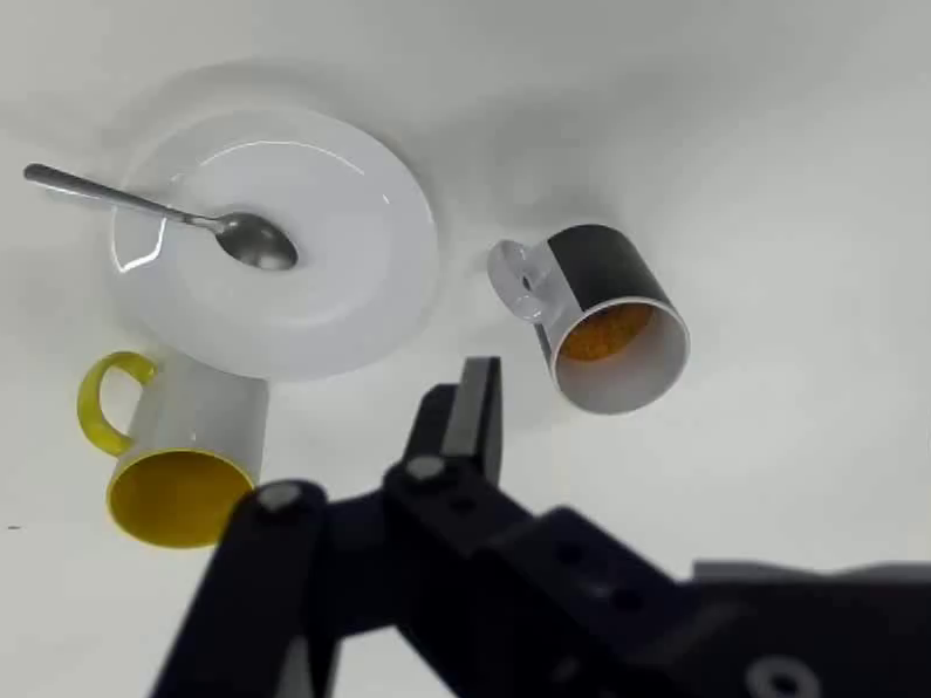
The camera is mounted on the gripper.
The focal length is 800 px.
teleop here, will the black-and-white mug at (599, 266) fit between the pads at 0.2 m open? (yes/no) yes
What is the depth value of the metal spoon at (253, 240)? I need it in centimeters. approx. 48.8 cm
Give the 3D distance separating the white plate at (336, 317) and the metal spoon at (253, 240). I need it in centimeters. approx. 7.9 cm
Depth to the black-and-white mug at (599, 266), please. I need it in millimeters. approx. 496 mm
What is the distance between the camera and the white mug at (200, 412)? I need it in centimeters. approx. 48.3 cm
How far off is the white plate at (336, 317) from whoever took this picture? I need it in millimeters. approx. 537 mm
